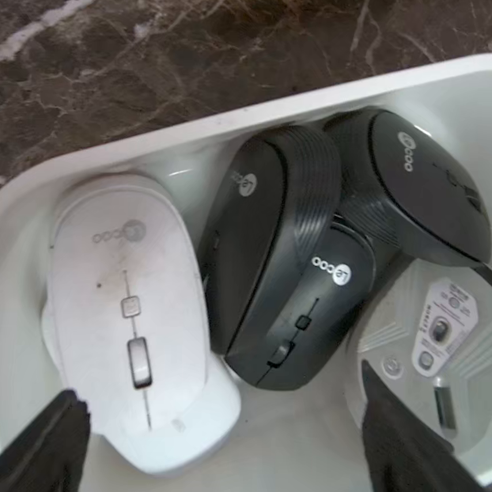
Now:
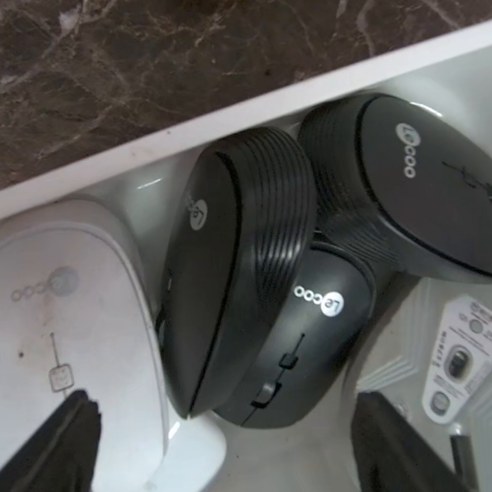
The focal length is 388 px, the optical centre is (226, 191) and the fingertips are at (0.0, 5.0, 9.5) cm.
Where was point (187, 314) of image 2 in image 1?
[230, 268]
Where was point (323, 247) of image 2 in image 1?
[338, 225]
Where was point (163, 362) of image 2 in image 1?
[207, 308]
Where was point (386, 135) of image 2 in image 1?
[391, 138]
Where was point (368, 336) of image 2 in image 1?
[369, 306]
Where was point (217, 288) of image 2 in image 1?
[262, 245]
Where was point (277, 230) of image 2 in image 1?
[313, 201]
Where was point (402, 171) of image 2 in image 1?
[403, 166]
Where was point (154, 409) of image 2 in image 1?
[199, 345]
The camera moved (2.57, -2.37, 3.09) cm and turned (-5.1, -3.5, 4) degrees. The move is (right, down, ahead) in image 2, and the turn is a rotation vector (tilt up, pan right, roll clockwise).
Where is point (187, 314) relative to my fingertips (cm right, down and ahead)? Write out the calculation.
In image 1: (230, 268)
Lens distortion: small
Corrected for the turn = (230, 268) rotated by (5.1, 3.5, -4) degrees = (258, 232)
Shift in y = 232 - 314 = -82 px
Pixels from centre = 232 - 191 = 41 px
Depth = (focal length * move down - pixels from centre * move ahead) / shift = (388 * (-2.37) - 41 * 3.09) / (-82) = (-919.56 - 126.69) / (-82) = -1046.25 / (-82) = 12.8 cm
Right of the camera ~ -1.3 cm
Down from the camera ~ 3.8 cm
From the fingertips = (right, down, depth) - fingertips = (-1.3, 3.8, 12.8) - (0.0, 5.0, 9.5) = (-1.3, -1.2, 3.3) cm
Is that point where the fingertips would close? no
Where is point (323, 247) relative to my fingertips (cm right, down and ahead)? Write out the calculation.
In image 1: (338, 225)
Lens distortion: small
Corrected for the turn = (338, 225) rotated by (5.1, 3.5, -4) degrees = (365, 182)
Shift in y = 182 - 247 = -65 px
Pixels from centre = 182 - 191 = -9 px
Depth = (focal length * move down - pixels from centre * move ahead) / shift = (388 * (-2.37) - (-9) * 3.09) / (-65) = (-919.56 - (-27.81)) / (-65) = -891.75 / (-65) = 13.7 cm
Right of the camera ~ 3.4 cm
Down from the camera ~ 1.8 cm
From the fingertips = (right, down, depth) - fingertips = (3.4, 1.8, 13.7) - (0.0, 5.0, 9.5) = (3.4, -3.2, 4.2) cm
Is that point where the fingertips would close? no
